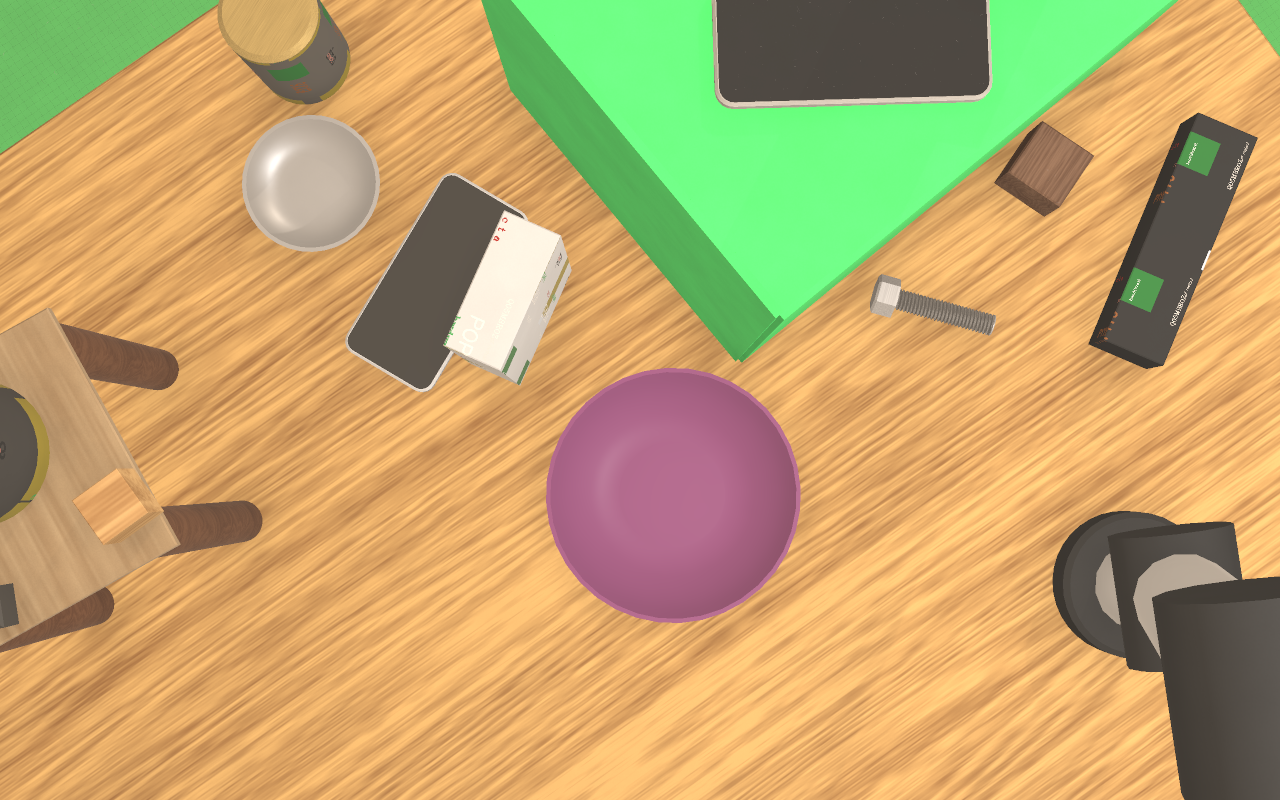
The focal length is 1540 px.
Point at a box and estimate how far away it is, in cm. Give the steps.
Location: (1173, 241)
Edge pixels: (1124, 358), (1222, 123)
Apparent span = √((1222 − 1124)² + (358 − 123)²) = 255 px
True span ≈ 18.0 cm
Distance = focal length × true span / apparent span = 1540 × 18.0 / 255 = 108.7 cm
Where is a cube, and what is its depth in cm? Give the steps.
Location: (117, 505)
Edge pixels: (90, 525), (145, 485)
Apparent span = √((145 − 90)² + (525 − 485)²) = 68 px
True span ≈ 3.6 cm
Distance = focal length × true span / apparent span = 1540 × 3.6 / 68 = 81.5 cm
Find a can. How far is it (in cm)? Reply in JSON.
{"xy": [288, 46], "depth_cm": 100.1}
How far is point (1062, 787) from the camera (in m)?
1.102
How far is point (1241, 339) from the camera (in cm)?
111.7
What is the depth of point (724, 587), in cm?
108.5
